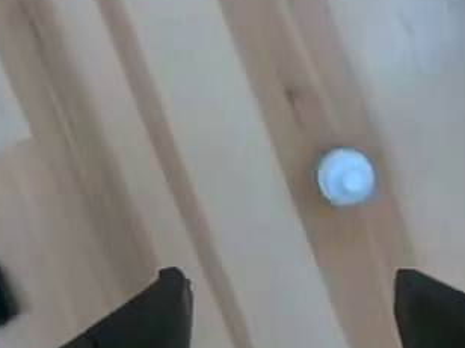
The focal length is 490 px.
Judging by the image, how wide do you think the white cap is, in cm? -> about 1.7 centimeters
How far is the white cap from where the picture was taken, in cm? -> about 15.1 centimeters
